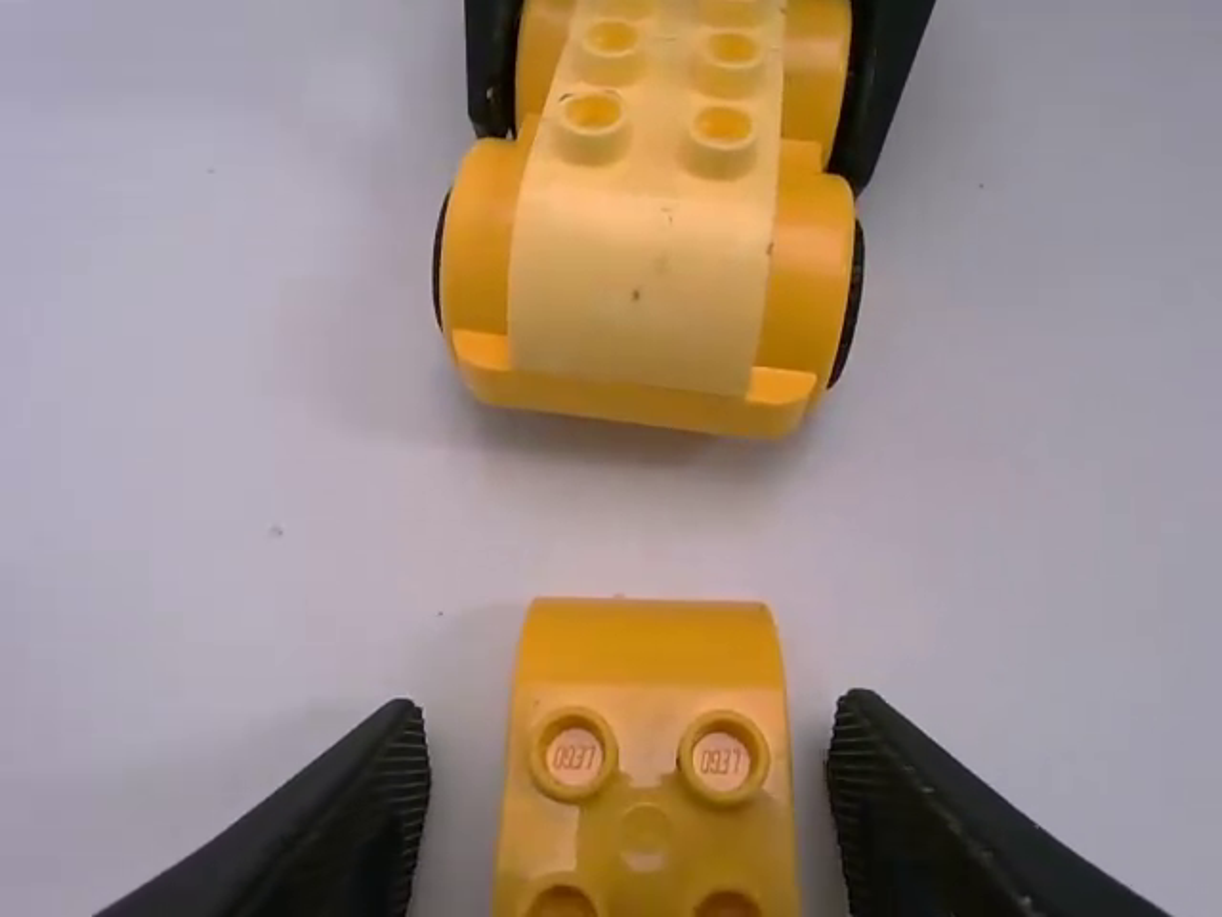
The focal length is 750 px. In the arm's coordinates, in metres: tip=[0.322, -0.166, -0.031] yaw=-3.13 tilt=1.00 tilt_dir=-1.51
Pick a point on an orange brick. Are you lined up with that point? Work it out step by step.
Orange brick: pixel (650, 669)
Spot straight below the gripper: (630, 736)
Error right in the picture: about 0.003 m
Error up in the picture: about 0.005 m
Picture right, in the arm's axes = (cos(yaw), sin(yaw)) = (cos(-3.13), sin(-3.13)) = (-1.000, -0.012)
Picture up, in the arm's axes = (-sin(yaw), cos(yaw)) = (0.012, -1.000)
Move = error right * picture right + error up * picture up = 0.003 * (-1.000, -0.012) + 0.005 * (0.012, -1.000) = (-0.003, -0.005) m
New position = tip + move = (0.322, -0.166) + (-0.003, -0.005) = (0.319, -0.171) m
Length of the move = sqrt((-0.003)^2 + (-0.005)^2) = 0.006 m
Lined up (within 0.02 m)? 0.006 < 0.02, so yes
